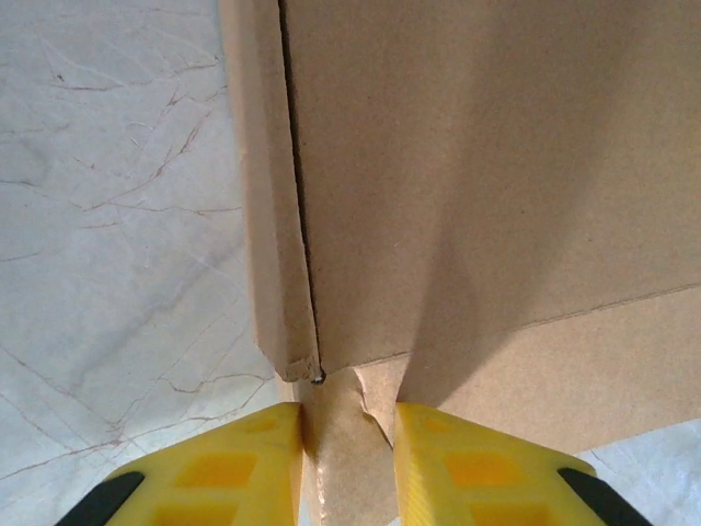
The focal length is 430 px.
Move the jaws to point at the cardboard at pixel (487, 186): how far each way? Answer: 2.9 centimeters to the right, 4.8 centimeters up
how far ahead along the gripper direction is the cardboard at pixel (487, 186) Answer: Approximately 1.7 centimeters
